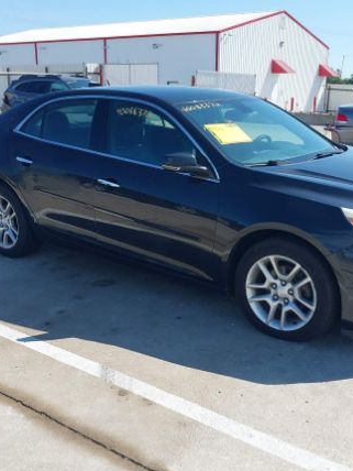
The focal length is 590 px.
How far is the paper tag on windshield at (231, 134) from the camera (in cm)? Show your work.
Edge pixels: (203, 126), (252, 141)
Physical span ≈ 37.5 cm
Apparent span = √((252 - 203)² + (141 - 126)²) = 51 px
Distance = focal length · physical span / apparent span = 590 · 37.5 / 51 = 433.8 cm
